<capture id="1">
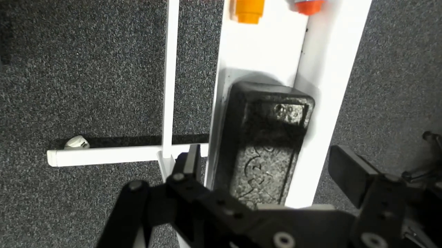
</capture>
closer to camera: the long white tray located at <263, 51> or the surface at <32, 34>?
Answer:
the long white tray located at <263, 51>
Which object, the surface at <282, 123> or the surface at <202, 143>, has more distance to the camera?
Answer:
the surface at <202, 143>
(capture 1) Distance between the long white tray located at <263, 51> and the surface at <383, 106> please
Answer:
138.8 centimetres
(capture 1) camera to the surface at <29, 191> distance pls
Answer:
85.8 centimetres
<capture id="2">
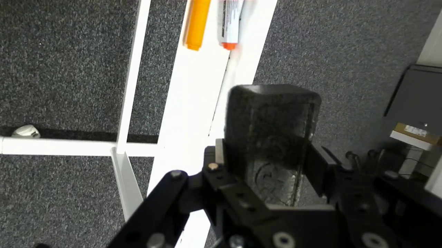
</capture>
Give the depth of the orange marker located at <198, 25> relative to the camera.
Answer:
24.5 centimetres
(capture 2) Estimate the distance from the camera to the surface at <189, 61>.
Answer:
26.5 centimetres
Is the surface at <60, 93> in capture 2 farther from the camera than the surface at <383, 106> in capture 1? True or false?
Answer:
false
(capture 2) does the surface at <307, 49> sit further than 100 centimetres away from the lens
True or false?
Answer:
true
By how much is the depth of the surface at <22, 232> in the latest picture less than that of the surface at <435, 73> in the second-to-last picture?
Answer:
36.7 centimetres
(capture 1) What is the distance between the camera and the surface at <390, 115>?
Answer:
134.3 centimetres
